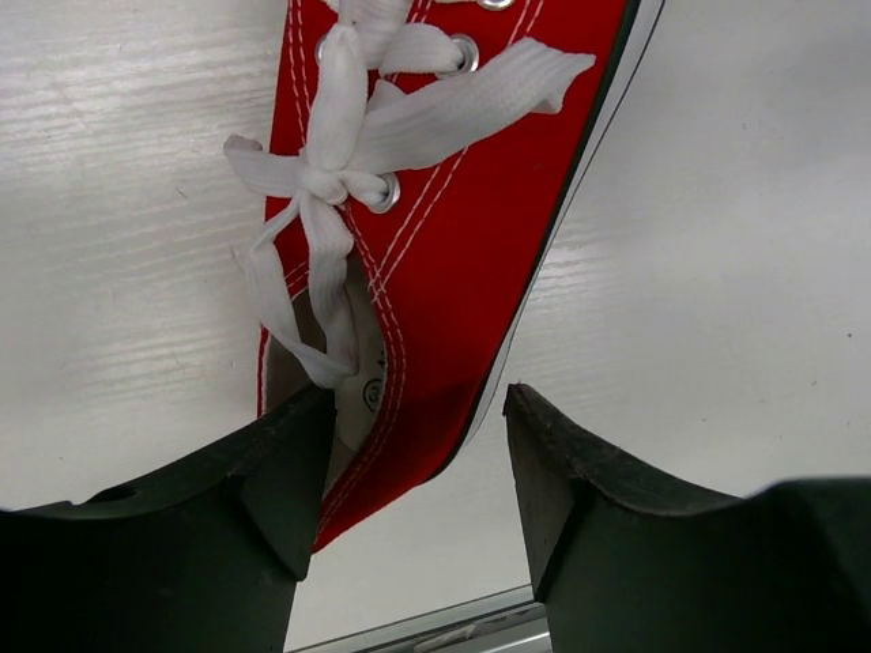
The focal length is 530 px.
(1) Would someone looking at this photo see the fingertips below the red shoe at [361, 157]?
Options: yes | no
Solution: yes
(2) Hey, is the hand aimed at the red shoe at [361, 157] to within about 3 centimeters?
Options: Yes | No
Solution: No
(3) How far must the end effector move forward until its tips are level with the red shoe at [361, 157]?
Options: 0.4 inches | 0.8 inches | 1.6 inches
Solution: 0.8 inches
